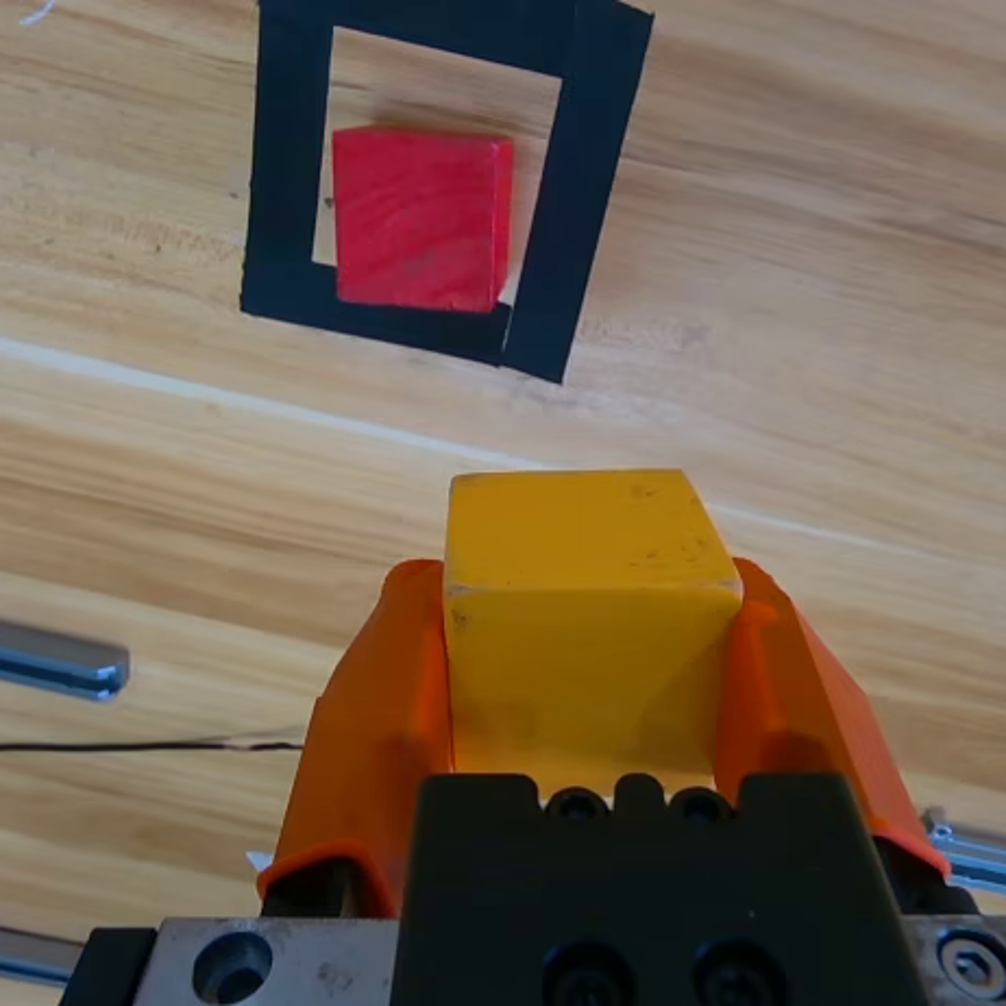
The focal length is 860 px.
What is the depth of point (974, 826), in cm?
34.3
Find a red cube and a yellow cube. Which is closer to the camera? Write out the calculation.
Red cube: at (419, 197), depth ≈ 20.2 cm
Yellow cube: at (593, 582), depth ≈ 12.1 cm
Comparison: 12.1 < 20.2
Answer: yellow cube
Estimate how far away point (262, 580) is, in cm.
30.9
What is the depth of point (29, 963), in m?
0.40
